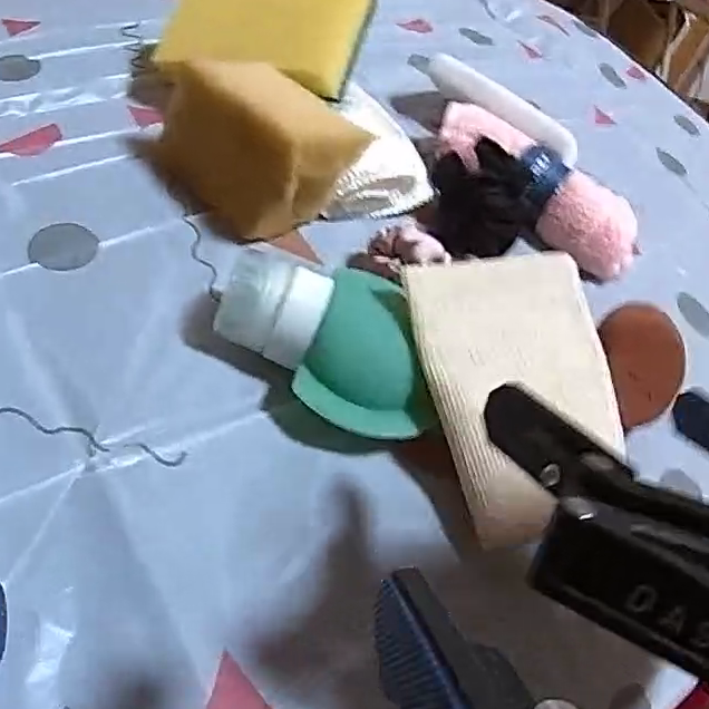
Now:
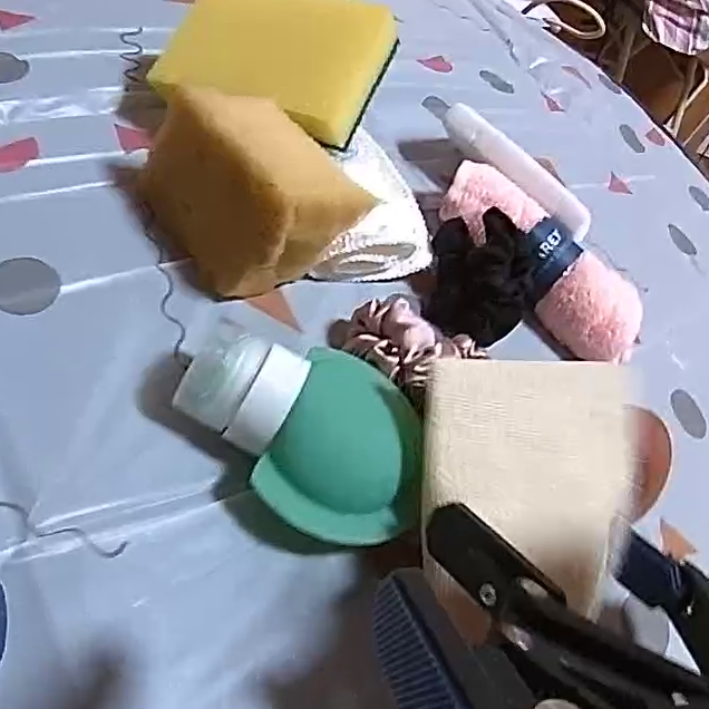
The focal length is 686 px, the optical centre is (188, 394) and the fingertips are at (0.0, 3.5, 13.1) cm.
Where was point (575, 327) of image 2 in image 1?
[574, 239]
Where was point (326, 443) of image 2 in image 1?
[356, 351]
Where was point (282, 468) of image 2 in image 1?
[320, 376]
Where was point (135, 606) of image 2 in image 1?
[201, 508]
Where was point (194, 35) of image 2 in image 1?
[187, 18]
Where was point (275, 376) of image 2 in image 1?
[303, 295]
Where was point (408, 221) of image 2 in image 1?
[405, 156]
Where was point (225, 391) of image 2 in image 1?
[259, 314]
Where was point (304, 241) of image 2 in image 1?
[313, 177]
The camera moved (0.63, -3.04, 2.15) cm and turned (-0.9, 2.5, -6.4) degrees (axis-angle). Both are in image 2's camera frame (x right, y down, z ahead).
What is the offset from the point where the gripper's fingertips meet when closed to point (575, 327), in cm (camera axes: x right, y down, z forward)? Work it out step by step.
In image 1: (574, 239)
Lens distortion: too large to triangulate
Estimated depth ~ 29.1 cm
Right of the camera ~ 18.6 cm
Down from the camera ~ -3.3 cm
Offset = (right, down, depth) - fingertips = (18.6, -3.3, 29.1) - (0.0, 3.5, 13.1) = (18.6, -6.8, 16.0) cm
Between the fingers? no
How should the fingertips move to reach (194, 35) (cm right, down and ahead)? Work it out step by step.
In image 1: (187, 18)
Lens distortion: too large to triangulate
Estimated depth ~ 29.8 cm
Right of the camera ~ 0.3 cm
Down from the camera ~ -17.3 cm
Offset = (right, down, depth) - fingertips = (0.3, -17.3, 29.8) - (0.0, 3.5, 13.1) = (0.3, -20.8, 16.7) cm
Between the fingers? no
